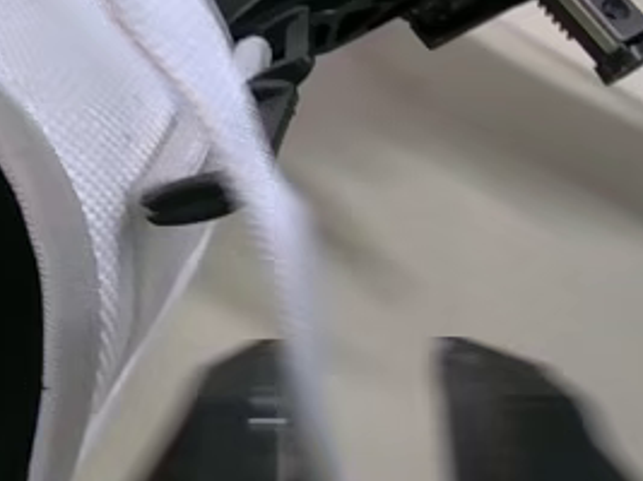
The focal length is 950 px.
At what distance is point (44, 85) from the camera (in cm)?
9.0

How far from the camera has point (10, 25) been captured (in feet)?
0.299

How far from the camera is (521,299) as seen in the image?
0.239m

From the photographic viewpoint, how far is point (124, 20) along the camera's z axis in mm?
88

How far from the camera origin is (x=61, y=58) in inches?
3.70

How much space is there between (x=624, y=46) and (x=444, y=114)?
0.295 feet

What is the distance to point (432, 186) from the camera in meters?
0.254

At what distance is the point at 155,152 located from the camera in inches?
4.07

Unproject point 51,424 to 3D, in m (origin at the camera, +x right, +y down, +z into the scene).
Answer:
(-0.030, 0.020, 0.102)

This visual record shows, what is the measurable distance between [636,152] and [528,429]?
0.870 ft

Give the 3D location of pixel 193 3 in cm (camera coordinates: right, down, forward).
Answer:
(-1.3, -2.3, 9.5)

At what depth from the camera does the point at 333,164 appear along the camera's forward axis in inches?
9.39

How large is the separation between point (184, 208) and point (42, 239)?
0.69 inches

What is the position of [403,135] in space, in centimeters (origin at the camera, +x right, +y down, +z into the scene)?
(2.2, -2.8, 26.3)

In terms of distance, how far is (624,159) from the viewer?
0.318m
